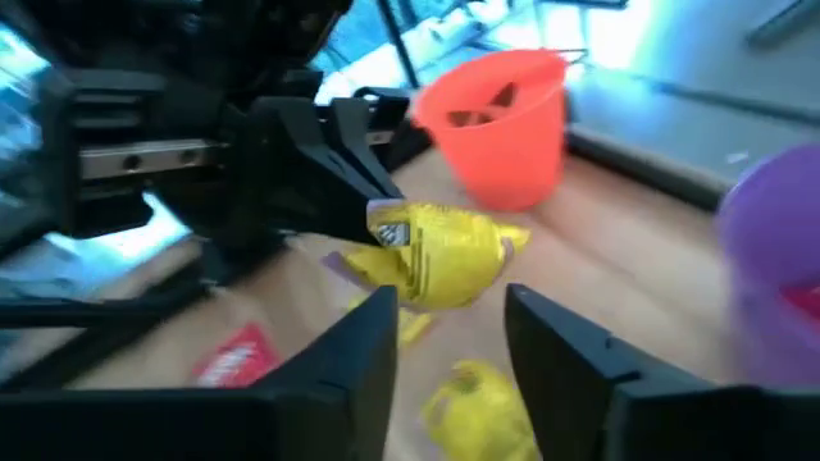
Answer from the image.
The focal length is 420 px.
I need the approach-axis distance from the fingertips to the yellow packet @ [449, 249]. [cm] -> 4.9
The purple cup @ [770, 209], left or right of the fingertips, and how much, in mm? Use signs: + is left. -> -189
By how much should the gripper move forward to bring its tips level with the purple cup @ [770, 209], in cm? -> 12.8
